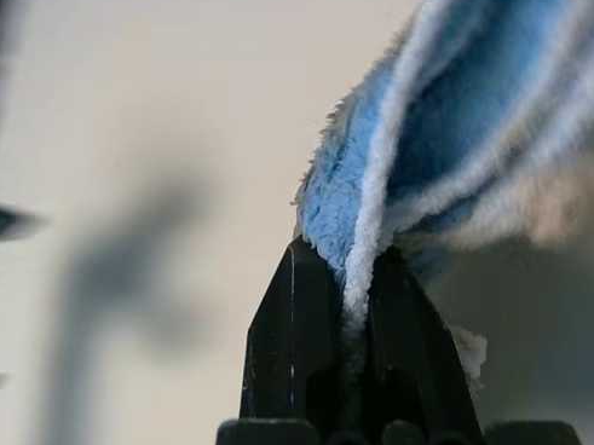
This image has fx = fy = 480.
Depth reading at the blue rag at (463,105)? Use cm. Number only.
10.9

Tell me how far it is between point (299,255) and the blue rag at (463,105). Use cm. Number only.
5.1

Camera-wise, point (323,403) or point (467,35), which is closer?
point (323,403)

